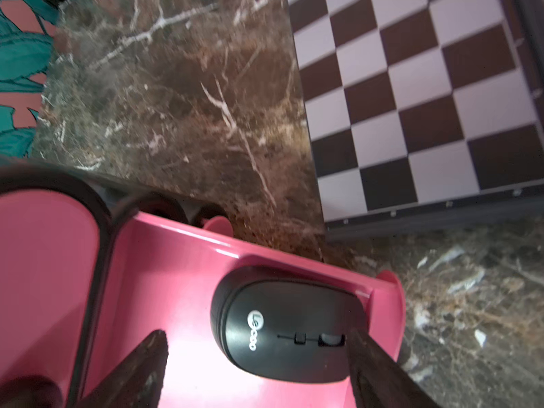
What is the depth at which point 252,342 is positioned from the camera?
128mm

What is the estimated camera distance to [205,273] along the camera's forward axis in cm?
16.0

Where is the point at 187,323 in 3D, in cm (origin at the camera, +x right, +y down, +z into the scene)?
(-6.2, 8.2, 16.1)

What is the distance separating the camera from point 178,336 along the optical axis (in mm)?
161

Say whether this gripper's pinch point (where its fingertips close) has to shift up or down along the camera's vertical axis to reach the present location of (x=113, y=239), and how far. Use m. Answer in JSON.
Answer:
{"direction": "up", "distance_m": 0.034}

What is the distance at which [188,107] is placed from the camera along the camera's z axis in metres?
0.275

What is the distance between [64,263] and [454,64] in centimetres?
23.0

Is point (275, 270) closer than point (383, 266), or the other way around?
point (275, 270)

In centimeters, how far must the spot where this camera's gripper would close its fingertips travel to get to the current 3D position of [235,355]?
4.7

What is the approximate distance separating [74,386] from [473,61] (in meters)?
0.276

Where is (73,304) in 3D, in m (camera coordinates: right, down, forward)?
(-0.101, 0.048, 0.107)

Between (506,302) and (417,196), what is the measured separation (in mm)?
83

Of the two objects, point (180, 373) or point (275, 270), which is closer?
point (275, 270)

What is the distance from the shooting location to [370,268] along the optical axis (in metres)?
0.179

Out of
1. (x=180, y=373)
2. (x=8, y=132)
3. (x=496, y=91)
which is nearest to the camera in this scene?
(x=496, y=91)

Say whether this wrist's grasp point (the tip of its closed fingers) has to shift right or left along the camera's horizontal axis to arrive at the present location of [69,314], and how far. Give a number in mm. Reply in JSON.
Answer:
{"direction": "left", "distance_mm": 96}

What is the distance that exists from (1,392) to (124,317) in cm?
8.1

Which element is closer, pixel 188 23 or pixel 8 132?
pixel 188 23

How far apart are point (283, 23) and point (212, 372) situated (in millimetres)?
294

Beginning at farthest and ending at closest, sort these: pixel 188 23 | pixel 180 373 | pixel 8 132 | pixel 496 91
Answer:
pixel 8 132, pixel 188 23, pixel 180 373, pixel 496 91

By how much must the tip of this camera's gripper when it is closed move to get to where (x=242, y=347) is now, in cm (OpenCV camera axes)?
(-1.0, 2.4, 3.4)

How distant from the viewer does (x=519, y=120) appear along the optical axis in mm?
127

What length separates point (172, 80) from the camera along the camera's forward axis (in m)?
0.292

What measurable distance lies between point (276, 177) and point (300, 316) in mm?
121

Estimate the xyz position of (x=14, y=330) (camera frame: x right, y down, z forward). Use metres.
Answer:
(-0.110, 0.051, 0.088)

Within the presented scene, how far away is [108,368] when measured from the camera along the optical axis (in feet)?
0.537

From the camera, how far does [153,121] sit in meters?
0.300
